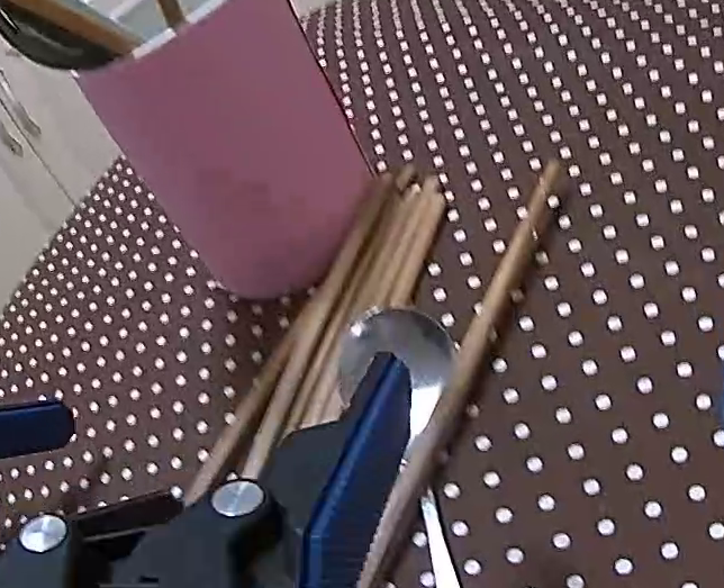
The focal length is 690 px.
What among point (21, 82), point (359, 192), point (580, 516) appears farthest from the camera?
point (21, 82)

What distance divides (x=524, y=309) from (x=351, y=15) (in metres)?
0.283

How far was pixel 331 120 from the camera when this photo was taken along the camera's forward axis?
23.9cm

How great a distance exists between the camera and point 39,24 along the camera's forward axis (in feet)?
0.586

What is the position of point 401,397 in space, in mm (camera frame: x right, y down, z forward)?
(6, 17, 115)

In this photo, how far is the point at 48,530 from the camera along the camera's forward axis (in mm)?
81

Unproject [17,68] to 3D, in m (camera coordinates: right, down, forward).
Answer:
(-0.580, -0.327, 0.994)

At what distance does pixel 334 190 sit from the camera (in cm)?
24.8

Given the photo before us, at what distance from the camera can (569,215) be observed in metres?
0.229

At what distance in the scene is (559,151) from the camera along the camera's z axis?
25.3 centimetres

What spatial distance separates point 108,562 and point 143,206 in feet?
1.000

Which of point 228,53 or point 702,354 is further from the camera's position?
point 228,53

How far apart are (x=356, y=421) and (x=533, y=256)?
0.452 feet

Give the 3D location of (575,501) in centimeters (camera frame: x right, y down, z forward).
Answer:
(5.1, 5.3, 16.5)

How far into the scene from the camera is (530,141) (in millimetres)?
263

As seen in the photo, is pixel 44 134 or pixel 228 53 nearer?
pixel 228 53

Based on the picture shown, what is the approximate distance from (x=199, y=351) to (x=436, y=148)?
12.7cm

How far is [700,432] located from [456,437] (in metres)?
0.067

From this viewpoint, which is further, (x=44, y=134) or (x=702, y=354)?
(x=44, y=134)

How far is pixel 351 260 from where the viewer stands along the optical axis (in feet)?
0.818

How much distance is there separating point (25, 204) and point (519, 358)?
1.149 meters

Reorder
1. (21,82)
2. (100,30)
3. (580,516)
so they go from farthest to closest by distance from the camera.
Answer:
1. (21,82)
2. (100,30)
3. (580,516)

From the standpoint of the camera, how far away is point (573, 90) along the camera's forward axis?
274 millimetres
